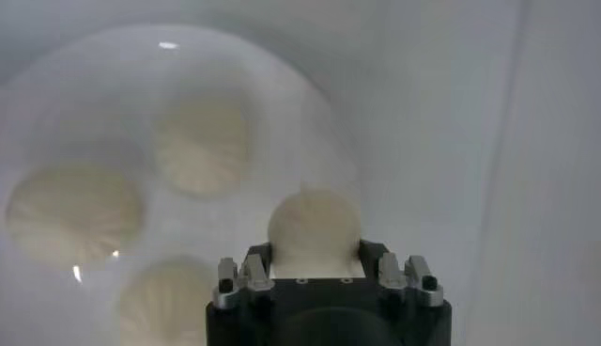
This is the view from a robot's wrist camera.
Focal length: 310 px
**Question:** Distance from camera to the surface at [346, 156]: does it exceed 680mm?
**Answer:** no

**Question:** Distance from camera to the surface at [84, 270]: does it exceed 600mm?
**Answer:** no

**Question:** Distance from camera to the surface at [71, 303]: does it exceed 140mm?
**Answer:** yes

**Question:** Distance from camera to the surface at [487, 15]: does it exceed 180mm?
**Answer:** yes

